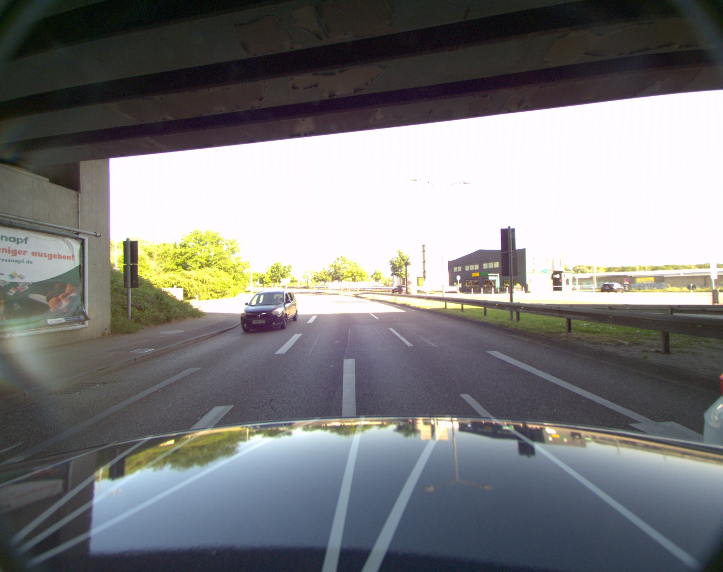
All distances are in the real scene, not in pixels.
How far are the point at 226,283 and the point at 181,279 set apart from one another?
22.7 ft

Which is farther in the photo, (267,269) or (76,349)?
(267,269)

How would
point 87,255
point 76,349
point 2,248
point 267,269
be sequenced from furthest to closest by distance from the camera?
point 267,269 > point 87,255 > point 76,349 > point 2,248

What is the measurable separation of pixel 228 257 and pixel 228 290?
926 centimetres

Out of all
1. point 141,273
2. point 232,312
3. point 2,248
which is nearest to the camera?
point 2,248

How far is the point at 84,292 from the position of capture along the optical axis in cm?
755

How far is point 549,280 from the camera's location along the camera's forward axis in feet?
142

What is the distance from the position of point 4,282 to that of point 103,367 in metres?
3.29

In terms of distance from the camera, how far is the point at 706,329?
3.91m

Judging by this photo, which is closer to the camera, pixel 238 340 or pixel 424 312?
pixel 238 340

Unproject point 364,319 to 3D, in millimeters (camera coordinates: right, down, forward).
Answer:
(57, 1603, 13394)

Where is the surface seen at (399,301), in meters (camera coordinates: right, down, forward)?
(3.44, 1.21, 24.01)

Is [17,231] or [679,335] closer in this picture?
[679,335]

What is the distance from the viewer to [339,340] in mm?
8212

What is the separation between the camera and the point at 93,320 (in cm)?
795

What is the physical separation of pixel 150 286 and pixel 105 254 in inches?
320

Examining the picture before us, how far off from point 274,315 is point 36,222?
6648mm

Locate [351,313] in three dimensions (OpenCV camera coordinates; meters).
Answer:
(-0.73, 1.64, 16.82)

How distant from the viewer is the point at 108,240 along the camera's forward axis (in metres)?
8.46

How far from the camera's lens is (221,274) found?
45.3 meters

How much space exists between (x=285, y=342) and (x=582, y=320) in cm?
811

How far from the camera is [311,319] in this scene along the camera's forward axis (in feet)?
47.8

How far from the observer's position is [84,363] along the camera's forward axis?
5.86m
